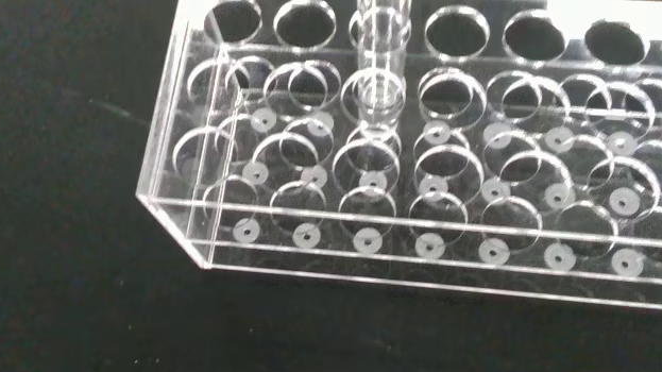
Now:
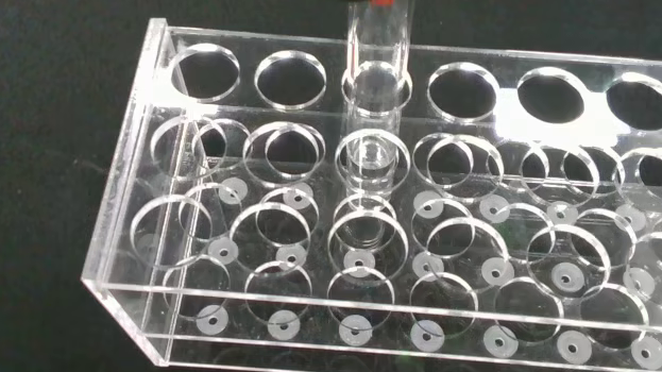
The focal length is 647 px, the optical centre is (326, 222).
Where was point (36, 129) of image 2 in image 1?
[94, 65]
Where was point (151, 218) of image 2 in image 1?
[191, 145]
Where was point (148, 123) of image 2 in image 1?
[185, 64]
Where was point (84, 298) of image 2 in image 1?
[141, 211]
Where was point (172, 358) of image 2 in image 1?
[214, 261]
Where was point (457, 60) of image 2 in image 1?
[454, 3]
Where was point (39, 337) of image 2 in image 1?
[106, 243]
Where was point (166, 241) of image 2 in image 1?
[205, 165]
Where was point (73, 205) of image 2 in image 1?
[128, 133]
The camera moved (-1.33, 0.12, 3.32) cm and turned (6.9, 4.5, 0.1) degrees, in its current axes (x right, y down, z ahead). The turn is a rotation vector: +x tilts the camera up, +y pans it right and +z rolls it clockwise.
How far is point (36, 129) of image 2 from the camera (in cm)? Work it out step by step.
Same point in image 1: (94, 65)
Lens distortion: small
Corrected for the turn = (94, 65) rotated by (-6.9, -4.5, -0.1) degrees = (40, 142)
Disparity in y = 142 - 129 = 13 px
Pixels from centre = 142 - 222 = -80 px
Depth = (focal length × move down - pixels from centre × move ahead) / disparity = (647 × 0.12 - (-80) × 3.32) / 13 = (77.64 - (-265.6)) / 13 = 343.24 / 13 = 26.4 cm
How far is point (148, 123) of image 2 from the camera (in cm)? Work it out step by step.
Same point in image 1: (185, 64)
Lens distortion: small
Corrected for the turn = (185, 64) rotated by (-6.9, -4.5, -0.1) degrees = (134, 143)
Disparity in y = 143 - 123 = 20 px
Pixels from centre = 143 - 222 = -79 px
Depth = (focal length × move down - pixels from centre × move ahead) / disparity = (647 × 0.12 - (-79) × 3.32) / 20 = (77.64 - (-262.28)) / 20 = 339.92 / 20 = 17.0 cm
